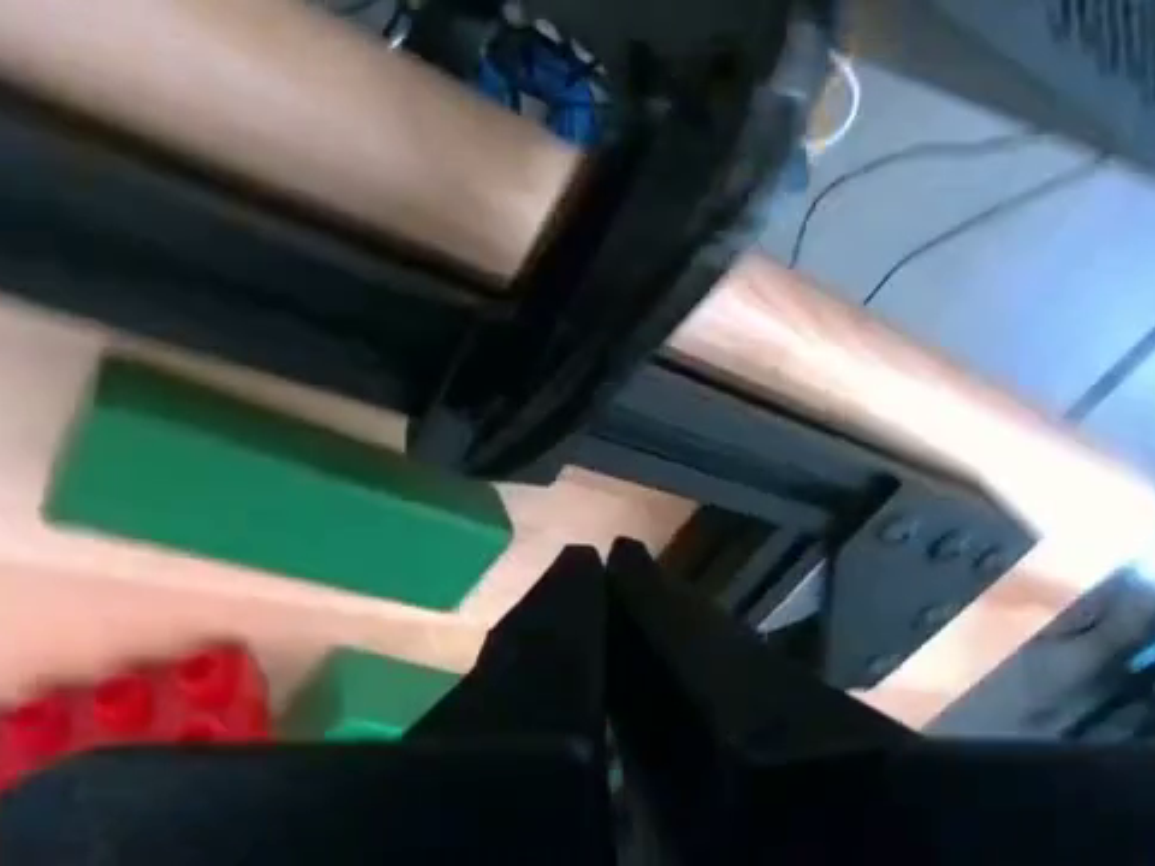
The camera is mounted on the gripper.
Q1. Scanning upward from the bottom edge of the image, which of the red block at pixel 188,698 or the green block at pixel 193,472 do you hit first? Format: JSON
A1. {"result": "the red block"}

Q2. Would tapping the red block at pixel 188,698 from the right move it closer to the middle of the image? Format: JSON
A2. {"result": "no"}

